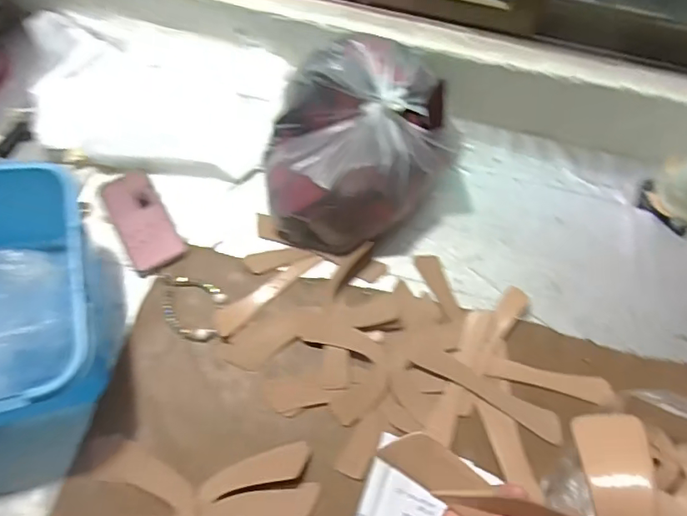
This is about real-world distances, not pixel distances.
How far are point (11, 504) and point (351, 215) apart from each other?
1.619 feet

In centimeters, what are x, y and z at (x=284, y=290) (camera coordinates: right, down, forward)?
(-7.7, 4.2, 68.7)

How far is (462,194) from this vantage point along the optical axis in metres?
0.768

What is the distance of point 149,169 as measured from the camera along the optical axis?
0.752 meters

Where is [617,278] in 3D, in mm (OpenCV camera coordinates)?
(379, 28, 724)

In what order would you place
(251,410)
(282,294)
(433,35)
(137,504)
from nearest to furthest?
(137,504)
(251,410)
(282,294)
(433,35)

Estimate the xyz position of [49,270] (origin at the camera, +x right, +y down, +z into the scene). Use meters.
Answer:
(-0.306, 0.013, 0.545)

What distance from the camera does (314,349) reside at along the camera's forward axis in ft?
2.129

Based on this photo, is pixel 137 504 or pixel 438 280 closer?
pixel 137 504

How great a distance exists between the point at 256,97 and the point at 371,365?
1.410 ft

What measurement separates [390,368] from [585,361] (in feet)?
0.828

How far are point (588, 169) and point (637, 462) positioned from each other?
2.126ft

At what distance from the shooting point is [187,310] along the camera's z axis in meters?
0.663

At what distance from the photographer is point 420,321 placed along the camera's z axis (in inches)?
26.62

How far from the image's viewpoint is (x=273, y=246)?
28.84 inches

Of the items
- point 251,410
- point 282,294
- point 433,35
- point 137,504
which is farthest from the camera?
point 433,35

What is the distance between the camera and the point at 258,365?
25.18 inches

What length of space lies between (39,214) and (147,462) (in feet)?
1.265

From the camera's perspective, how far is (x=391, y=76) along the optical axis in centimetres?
66.4

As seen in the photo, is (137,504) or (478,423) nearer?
(137,504)

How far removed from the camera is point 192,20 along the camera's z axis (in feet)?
2.733

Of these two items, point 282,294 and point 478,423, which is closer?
point 478,423

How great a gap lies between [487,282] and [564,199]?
0.199 metres
